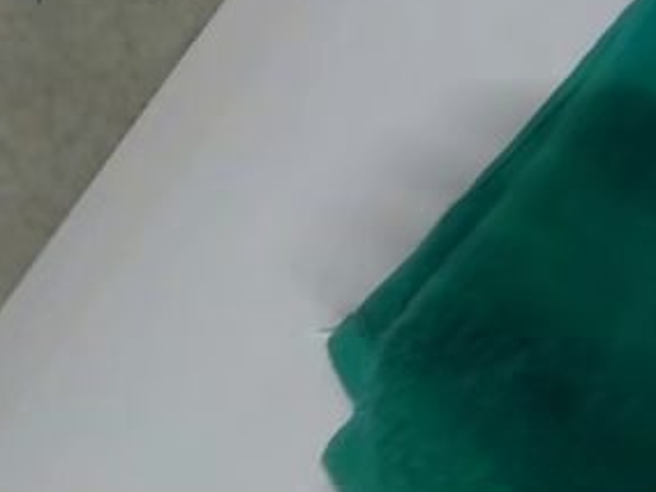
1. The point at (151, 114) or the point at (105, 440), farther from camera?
point at (151, 114)
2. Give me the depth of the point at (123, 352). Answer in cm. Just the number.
42.5
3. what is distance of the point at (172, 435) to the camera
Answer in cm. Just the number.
34.6
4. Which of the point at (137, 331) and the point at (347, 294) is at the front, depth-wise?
point at (347, 294)
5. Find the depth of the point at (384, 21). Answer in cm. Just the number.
39.2
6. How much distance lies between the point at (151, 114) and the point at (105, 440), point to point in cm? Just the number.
28.0
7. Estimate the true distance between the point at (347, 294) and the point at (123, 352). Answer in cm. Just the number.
16.3
